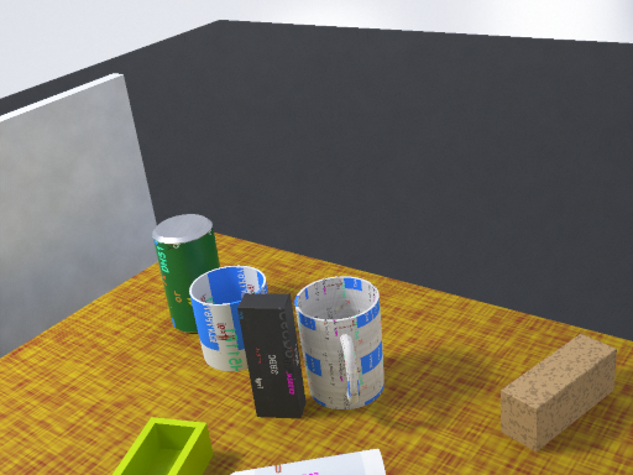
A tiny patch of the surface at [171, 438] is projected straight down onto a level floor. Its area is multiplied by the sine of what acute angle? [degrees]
Approximately 0°.
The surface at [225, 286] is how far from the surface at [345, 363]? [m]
Approximately 0.221 meters.
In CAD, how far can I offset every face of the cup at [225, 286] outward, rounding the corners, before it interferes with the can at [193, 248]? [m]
Approximately 0.012 meters.
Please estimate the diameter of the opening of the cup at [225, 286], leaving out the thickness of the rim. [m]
Approximately 0.076 meters.
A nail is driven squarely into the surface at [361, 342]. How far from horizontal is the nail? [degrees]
Approximately 1°.
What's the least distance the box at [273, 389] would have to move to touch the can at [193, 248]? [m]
Approximately 0.147 meters.
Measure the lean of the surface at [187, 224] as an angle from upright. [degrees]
Approximately 90°.
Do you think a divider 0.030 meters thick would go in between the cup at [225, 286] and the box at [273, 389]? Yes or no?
Yes.
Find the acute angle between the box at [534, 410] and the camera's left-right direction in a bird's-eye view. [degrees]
Approximately 39°.
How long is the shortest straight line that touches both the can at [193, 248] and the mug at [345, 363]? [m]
Approximately 0.148 meters.
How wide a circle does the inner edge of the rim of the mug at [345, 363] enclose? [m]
Approximately 0.074 meters.
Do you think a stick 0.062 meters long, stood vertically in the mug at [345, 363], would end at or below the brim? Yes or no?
Yes.
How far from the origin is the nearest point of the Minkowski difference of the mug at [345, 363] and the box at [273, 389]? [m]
Approximately 0.006 meters.
